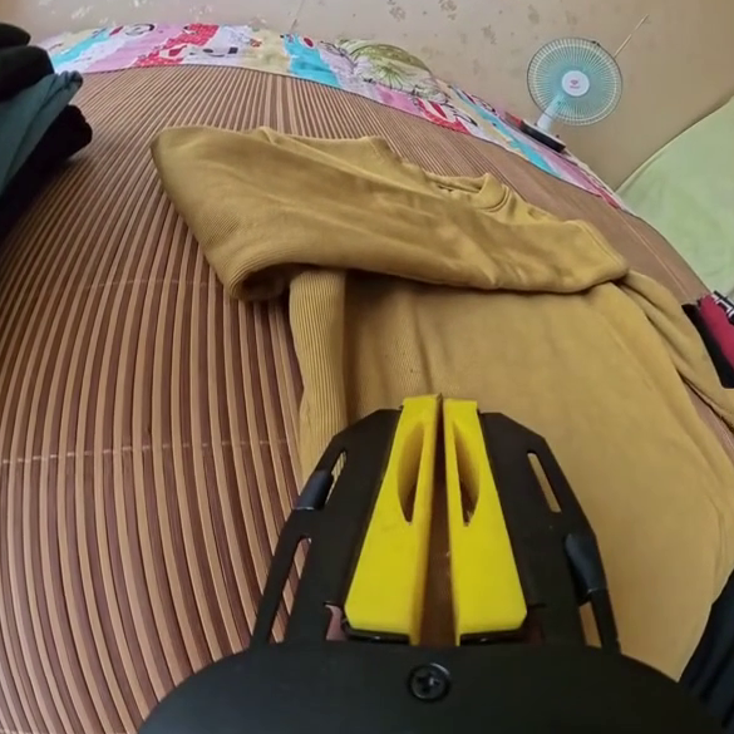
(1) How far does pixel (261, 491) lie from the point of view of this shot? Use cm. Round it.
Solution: 15
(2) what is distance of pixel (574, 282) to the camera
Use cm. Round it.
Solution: 35
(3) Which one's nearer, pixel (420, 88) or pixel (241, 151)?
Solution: pixel (241, 151)
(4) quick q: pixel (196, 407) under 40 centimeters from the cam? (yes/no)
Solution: yes
